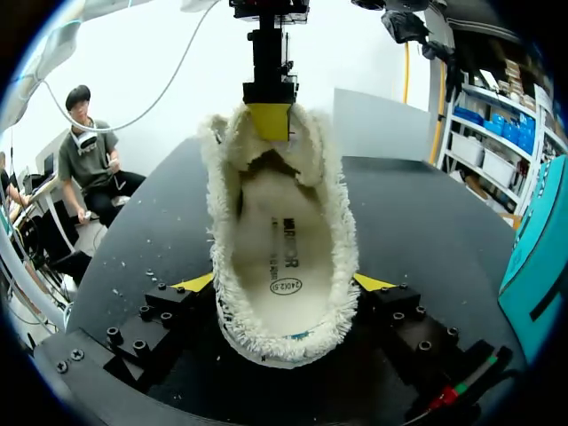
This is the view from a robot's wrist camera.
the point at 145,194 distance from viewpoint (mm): 227
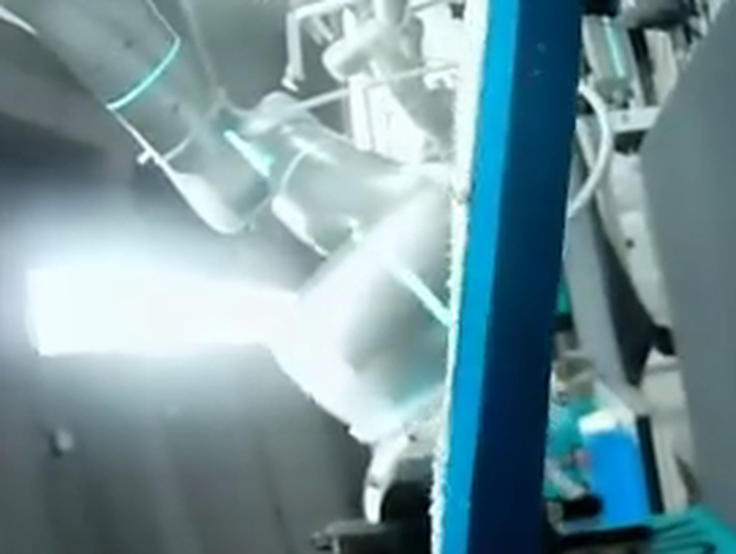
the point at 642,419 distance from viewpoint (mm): 1151
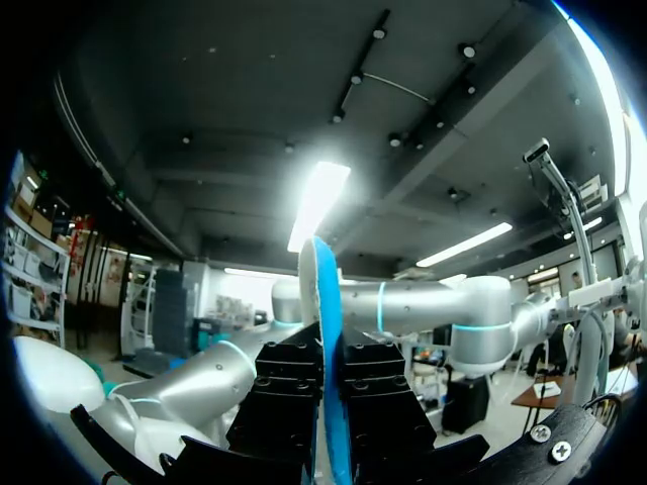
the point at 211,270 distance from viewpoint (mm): 5812
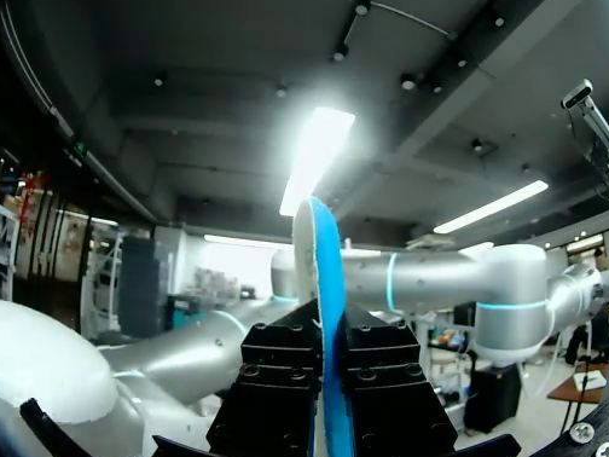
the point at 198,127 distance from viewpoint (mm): 2776
